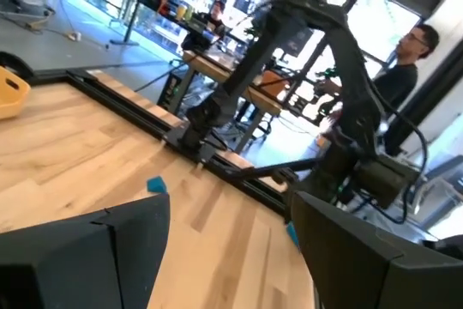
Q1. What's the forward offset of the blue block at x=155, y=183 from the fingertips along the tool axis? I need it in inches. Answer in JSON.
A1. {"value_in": 15.2}

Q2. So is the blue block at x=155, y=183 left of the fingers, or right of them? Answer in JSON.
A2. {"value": "left"}

